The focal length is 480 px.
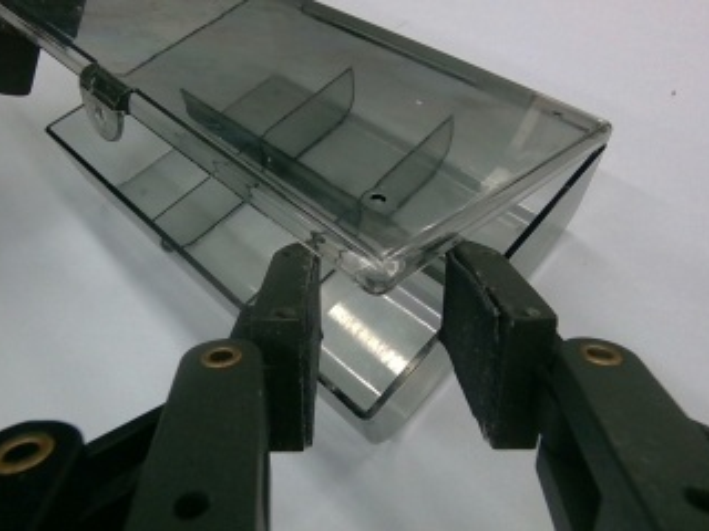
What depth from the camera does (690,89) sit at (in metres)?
0.23

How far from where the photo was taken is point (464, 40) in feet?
0.90

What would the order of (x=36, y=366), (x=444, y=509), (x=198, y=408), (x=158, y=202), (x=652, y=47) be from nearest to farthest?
(x=198, y=408) < (x=444, y=509) < (x=36, y=366) < (x=158, y=202) < (x=652, y=47)

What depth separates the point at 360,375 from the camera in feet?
0.56

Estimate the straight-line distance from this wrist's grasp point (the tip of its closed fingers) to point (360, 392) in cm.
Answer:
6.6

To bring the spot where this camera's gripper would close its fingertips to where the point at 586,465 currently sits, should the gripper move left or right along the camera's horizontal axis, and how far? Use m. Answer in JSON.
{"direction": "right", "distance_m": 0.022}

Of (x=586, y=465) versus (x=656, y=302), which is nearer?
(x=586, y=465)

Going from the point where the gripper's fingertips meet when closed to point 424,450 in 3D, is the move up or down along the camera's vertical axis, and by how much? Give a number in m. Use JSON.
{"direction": "down", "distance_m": 0.053}

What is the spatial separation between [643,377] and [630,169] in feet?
0.57

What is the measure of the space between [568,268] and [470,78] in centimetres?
8.2

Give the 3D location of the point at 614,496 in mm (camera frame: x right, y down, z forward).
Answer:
(28, 25, 52)

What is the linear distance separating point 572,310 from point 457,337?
103mm

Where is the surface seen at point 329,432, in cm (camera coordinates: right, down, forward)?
(-0.9, 5.6, 16.2)

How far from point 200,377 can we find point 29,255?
0.20 meters

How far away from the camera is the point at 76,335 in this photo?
0.20 m

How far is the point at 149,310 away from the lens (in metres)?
0.20

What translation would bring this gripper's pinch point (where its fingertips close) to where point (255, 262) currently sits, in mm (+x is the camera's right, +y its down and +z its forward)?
(-50, -8, 90)

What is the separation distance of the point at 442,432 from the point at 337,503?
40mm

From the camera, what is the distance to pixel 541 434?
0.07 meters

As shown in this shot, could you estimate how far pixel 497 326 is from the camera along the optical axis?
75mm

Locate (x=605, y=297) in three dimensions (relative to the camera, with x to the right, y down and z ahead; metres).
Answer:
(0.093, 0.012, 0.177)

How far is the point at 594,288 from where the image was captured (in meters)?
0.18

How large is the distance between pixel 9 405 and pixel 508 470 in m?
0.18

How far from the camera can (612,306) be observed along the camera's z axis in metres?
0.17

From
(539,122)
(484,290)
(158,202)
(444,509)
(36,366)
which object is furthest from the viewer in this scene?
(158,202)

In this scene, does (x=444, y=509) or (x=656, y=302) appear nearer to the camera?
(x=444, y=509)

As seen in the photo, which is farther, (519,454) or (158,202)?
(158,202)
